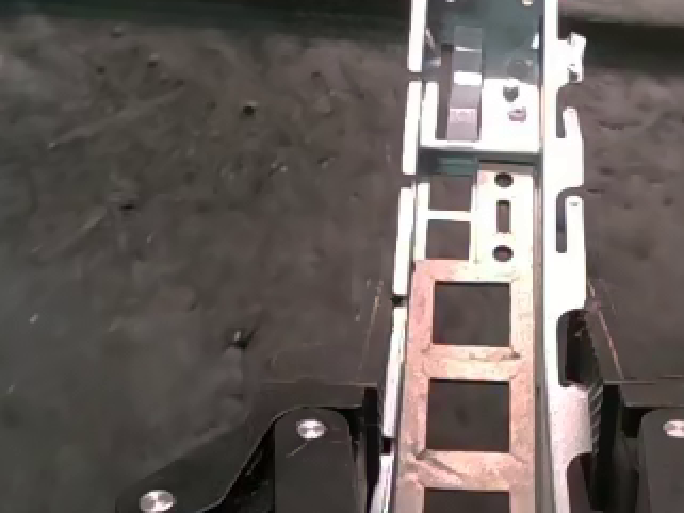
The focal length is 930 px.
In the real scene, the spot at [1, 339] and the spot at [252, 137] are separated by 0.082 metres, point to point.
The spot at [416, 324] lies at a distance from the spot at [431, 409] of about 0.016 metres.
Between the spot at [416, 324] and the spot at [175, 41], the one lying at greater depth is the spot at [175, 41].
The spot at [252, 137] is at a depth of 0.256 metres.
Of the spot at [431, 409] and the spot at [629, 252], the lower depth value goes to the spot at [431, 409].
From where the picture was taken, the spot at [450, 337] is about 0.154 metres away.
The spot at [1, 339] sits 0.220 metres from the camera.
